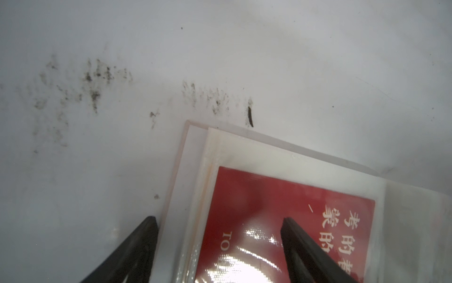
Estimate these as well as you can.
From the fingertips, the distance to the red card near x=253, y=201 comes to 0.028 meters.
